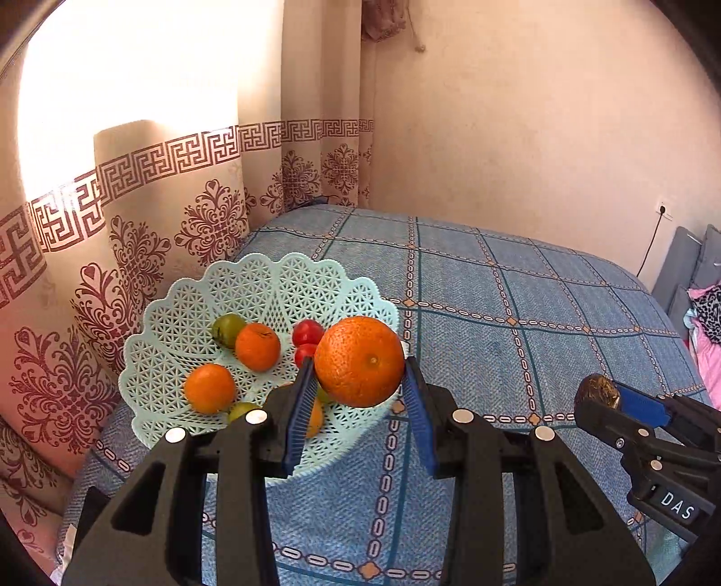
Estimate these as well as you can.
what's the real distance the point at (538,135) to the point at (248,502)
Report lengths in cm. 126.8 cm
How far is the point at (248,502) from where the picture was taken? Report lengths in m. 0.047 m
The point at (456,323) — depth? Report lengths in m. 0.284 m
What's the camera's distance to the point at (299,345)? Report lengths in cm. 23.1 cm
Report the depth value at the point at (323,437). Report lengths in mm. 163 mm
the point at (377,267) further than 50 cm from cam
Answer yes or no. no
